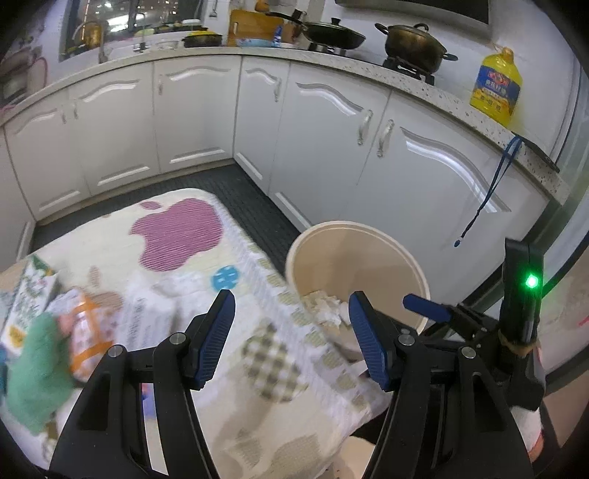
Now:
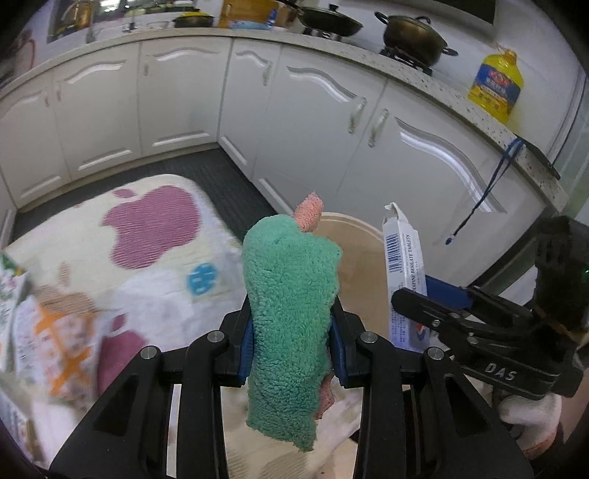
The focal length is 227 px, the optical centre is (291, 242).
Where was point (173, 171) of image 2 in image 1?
[193, 186]
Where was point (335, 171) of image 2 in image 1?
[347, 182]
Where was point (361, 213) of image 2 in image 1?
[374, 222]
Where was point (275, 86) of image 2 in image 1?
[286, 102]
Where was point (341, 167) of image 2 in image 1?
[352, 178]
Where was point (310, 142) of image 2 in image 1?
[322, 155]
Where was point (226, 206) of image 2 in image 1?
[244, 220]
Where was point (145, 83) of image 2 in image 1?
[160, 101]
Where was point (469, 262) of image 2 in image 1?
[479, 262]
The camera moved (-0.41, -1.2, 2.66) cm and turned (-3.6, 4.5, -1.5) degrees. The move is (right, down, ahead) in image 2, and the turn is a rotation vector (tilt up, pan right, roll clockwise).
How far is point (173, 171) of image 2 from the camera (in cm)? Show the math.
In image 1: (193, 186)
Lens distortion: too large to triangulate
Estimated depth ≈ 106.2 cm
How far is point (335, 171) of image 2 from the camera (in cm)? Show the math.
In image 1: (347, 182)
Lens distortion: small
Without the rotation = (347, 182) rotated by (3.6, -4.5, 1.5) degrees = (331, 169)
Disparity in x = 331 − 335 = -4 px, too small to triangulate
Estimated depth ≈ 63.8 cm
